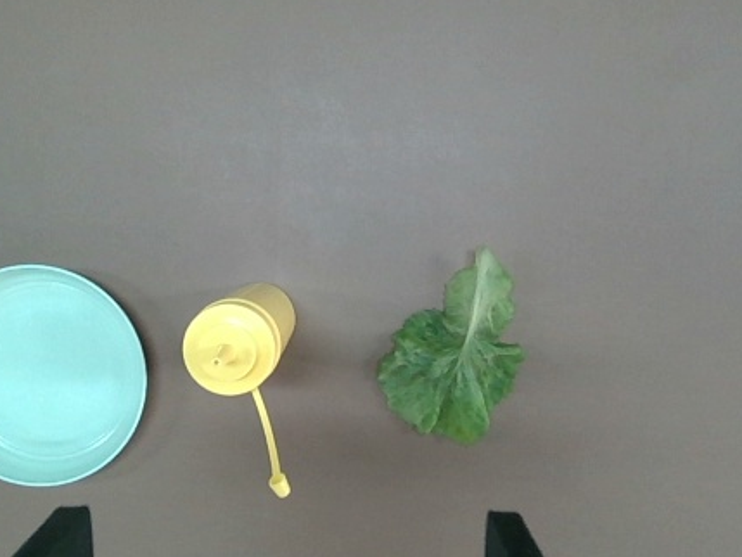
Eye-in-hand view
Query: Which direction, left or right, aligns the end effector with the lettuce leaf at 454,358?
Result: right
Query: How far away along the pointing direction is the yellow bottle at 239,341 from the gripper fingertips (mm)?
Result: 273mm
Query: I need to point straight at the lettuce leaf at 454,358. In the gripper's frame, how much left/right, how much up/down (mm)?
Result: 114mm to the right / 53mm down
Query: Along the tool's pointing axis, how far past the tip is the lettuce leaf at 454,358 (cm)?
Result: 41.3cm
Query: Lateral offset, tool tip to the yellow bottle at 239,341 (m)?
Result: 0.052m to the left
